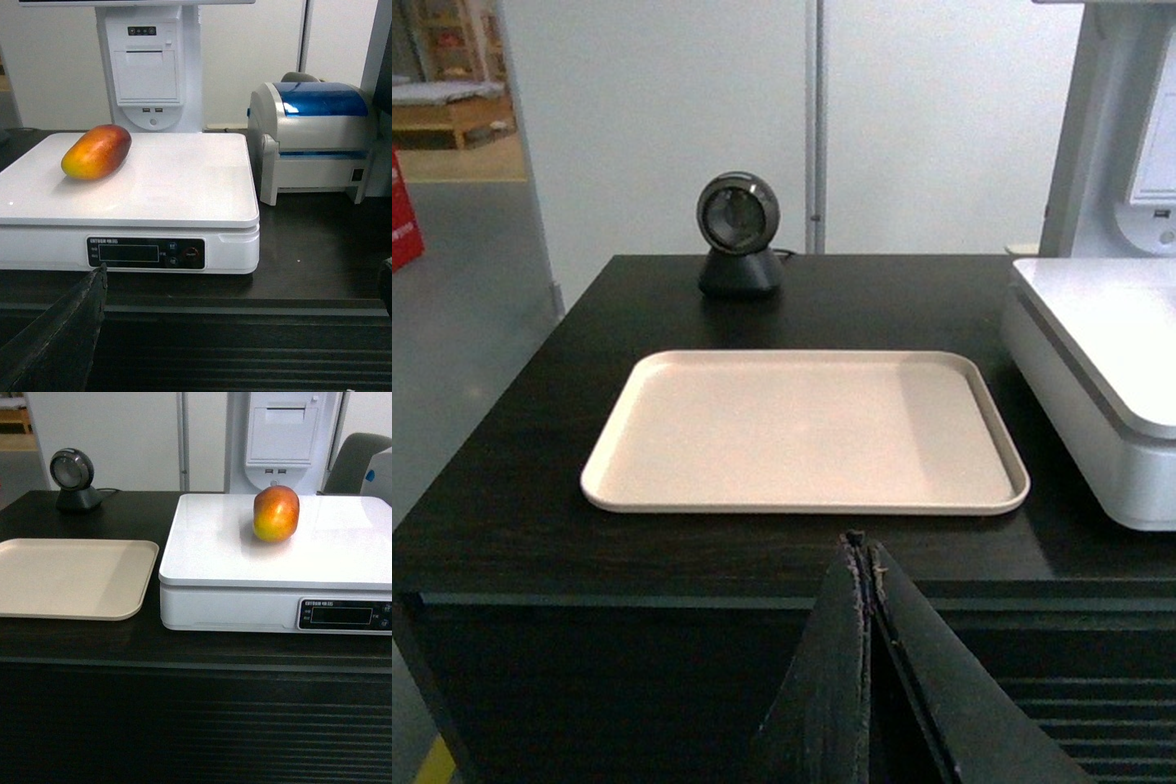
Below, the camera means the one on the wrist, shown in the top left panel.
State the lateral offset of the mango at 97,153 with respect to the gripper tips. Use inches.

left by 6.0

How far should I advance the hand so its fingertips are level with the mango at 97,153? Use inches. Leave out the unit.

12.3

